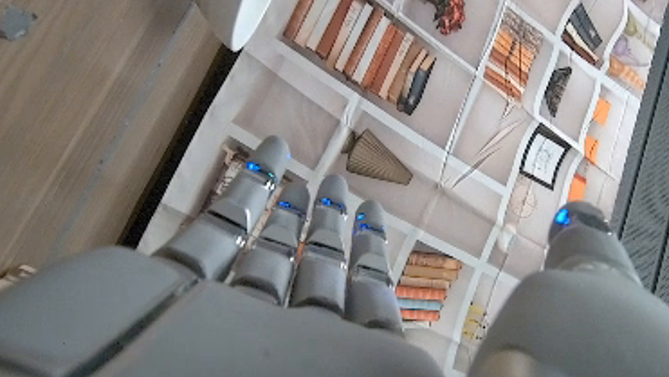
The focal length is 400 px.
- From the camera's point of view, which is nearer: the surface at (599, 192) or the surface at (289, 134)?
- It looks like the surface at (289, 134) is nearer.
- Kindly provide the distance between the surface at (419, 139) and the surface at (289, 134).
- Somewhere around 0.237 m.
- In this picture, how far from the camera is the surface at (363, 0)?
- Looks like 0.724 m.
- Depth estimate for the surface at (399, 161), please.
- That's 0.722 m.
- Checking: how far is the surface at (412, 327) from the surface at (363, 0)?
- I get 0.548 m.
